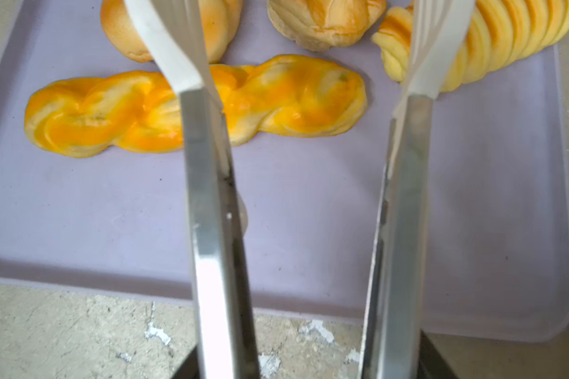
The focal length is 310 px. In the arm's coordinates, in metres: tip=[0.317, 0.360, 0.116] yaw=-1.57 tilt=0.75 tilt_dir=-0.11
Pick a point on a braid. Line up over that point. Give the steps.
Braid: at (292, 102)
Spot straight below the gripper: (295, 291)
Error right in the image ≈ -0.006 m
Error up in the image ≈ 0.103 m
Image right, in the arm's axes = (cos(yaw), sin(yaw)) = (cos(-1.57), sin(-1.57)) = (0.001, -1.000)
Image up, in the arm's axes = (-sin(yaw), cos(yaw)) = (1.000, 0.001)
Move = error right × image right + error up × image up = -0.006 × (0.001, -1.000) + 0.103 × (1.000, 0.001) = (0.103, 0.006) m
Goal = tip + move = (0.317, 0.360) + (0.103, 0.006) = (0.420, 0.366) m
Distance to move = √(0.103² + 0.006²) = 0.103 m
Already lined up (within 0.02 m)? 0.103 ≥ 0.02, so no
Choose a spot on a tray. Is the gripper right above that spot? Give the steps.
Tray: at (325, 237)
Spot straight below the gripper: (295, 291)
Error right in the image ≈ 0.018 m
Error up in the image ≈ 0.030 m
Image right, in the arm's axes = (cos(yaw), sin(yaw)) = (cos(-1.57), sin(-1.57)) = (0.001, -1.000)
Image up, in the arm's axes = (-sin(yaw), cos(yaw)) = (1.000, 0.001)
Move = error right × image right + error up × image up = 0.018 × (0.001, -1.000) + 0.030 × (1.000, 0.001) = (0.030, -0.018) m
Goal = tip + move = (0.317, 0.360) + (0.030, -0.018) = (0.347, 0.342) m
Distance to move = √(0.030² + (-0.018)²) = 0.035 m
Lined up (within 0.02 m)? 0.035 ≥ 0.02, so no
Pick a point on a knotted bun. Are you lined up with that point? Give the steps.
Knotted bun: at (223, 2)
Spot straight below the gripper: (295, 291)
Error right in the image ≈ -0.051 m
Error up in the image ≈ 0.161 m
Image right, in the arm's axes = (cos(yaw), sin(yaw)) = (cos(-1.57), sin(-1.57)) = (0.001, -1.000)
Image up, in the arm's axes = (-sin(yaw), cos(yaw)) = (1.000, 0.001)
Move = error right × image right + error up × image up = -0.051 × (0.001, -1.000) + 0.161 × (1.000, 0.001) = (0.161, 0.051) m
Goal = tip + move = (0.317, 0.360) + (0.161, 0.051) = (0.478, 0.411) m
Distance to move = √(0.161² + 0.051²) = 0.169 m
Lined up (within 0.02 m)? 0.169 ≥ 0.02, so no
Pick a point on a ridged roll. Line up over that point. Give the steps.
Ridged roll: at (512, 12)
Spot straight below the gripper: (295, 291)
Error right in the image ≈ 0.137 m
Error up in the image ≈ 0.165 m
Image right, in the arm's axes = (cos(yaw), sin(yaw)) = (cos(-1.57), sin(-1.57)) = (0.001, -1.000)
Image up, in the arm's axes = (-sin(yaw), cos(yaw)) = (1.000, 0.001)
Move = error right × image right + error up × image up = 0.137 × (0.001, -1.000) + 0.165 × (1.000, 0.001) = (0.165, -0.137) m
Goal = tip + move = (0.317, 0.360) + (0.165, -0.137) = (0.482, 0.223) m
Distance to move = √(0.165² + (-0.137)²) = 0.214 m
Already lined up (within 0.02 m)? 0.214 ≥ 0.02, so no
